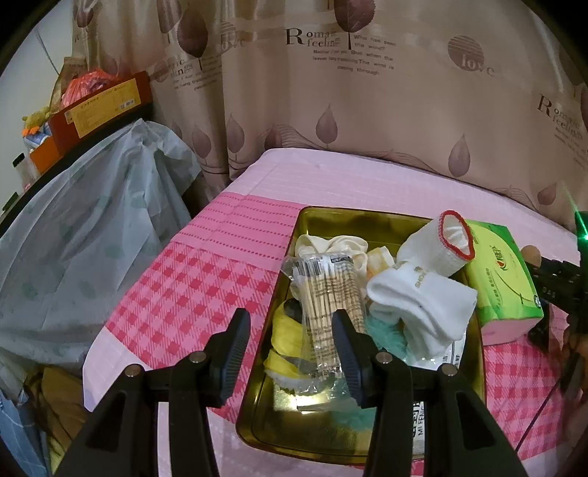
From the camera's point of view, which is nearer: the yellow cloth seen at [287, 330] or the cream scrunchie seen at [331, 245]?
yellow cloth
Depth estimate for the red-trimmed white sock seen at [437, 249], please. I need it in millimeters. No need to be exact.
171
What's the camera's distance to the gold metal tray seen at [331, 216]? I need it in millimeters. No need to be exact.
256
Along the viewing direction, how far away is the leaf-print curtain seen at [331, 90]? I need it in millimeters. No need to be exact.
388
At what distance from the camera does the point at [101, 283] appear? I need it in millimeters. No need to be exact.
481
